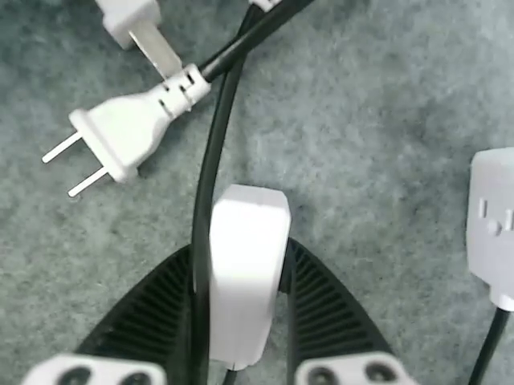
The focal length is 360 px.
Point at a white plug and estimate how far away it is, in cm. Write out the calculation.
Pixel: (490, 232)
Endpoints: (490, 150), (490, 297)
Size in the image = 297 − 150 = 147 px
True size ≈ 5.5 cm
Depth = focal length × true size ÷ size in the image = 360 × 5.5 ÷ 147 = 13.5 cm
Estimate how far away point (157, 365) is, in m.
0.08
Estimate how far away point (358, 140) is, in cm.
12.7
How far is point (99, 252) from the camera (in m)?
0.12
